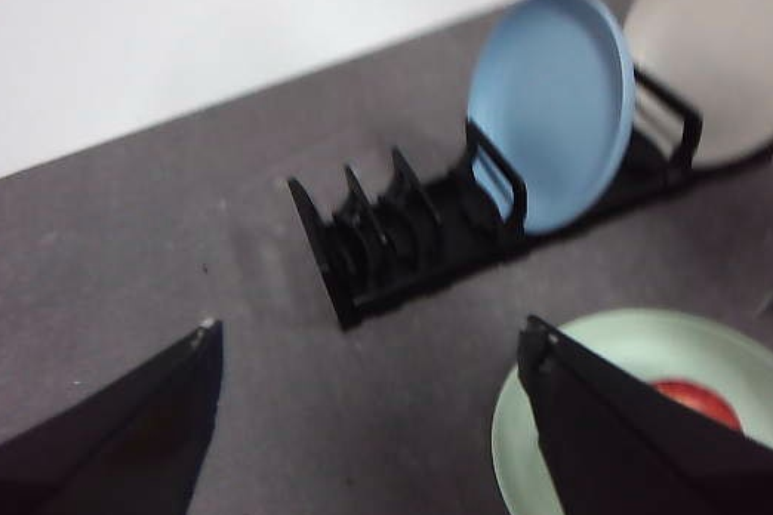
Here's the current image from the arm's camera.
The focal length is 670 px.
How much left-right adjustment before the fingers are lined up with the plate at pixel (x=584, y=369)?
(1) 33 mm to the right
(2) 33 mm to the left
(1) 33 mm to the right

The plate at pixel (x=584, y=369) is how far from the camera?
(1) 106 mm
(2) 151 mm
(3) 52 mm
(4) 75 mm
(1) 106 mm

